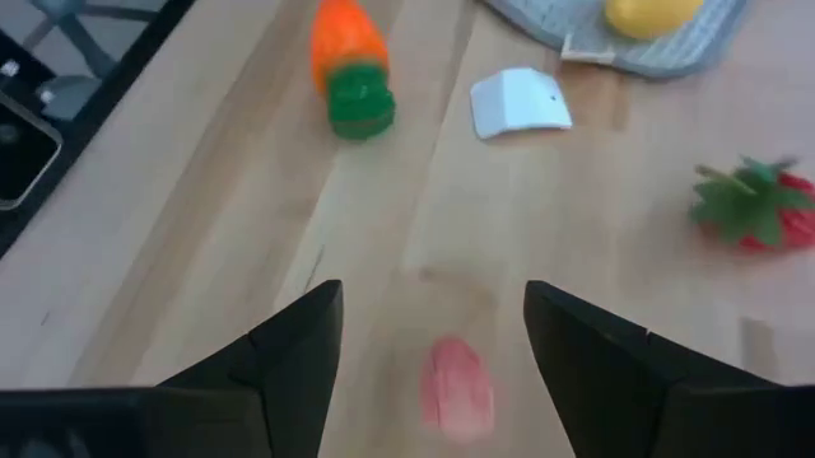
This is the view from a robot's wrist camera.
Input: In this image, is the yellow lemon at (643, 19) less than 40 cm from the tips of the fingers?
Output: Yes.
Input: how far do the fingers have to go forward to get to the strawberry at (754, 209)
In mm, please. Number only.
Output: 48
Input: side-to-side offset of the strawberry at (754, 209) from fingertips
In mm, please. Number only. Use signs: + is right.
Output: +117
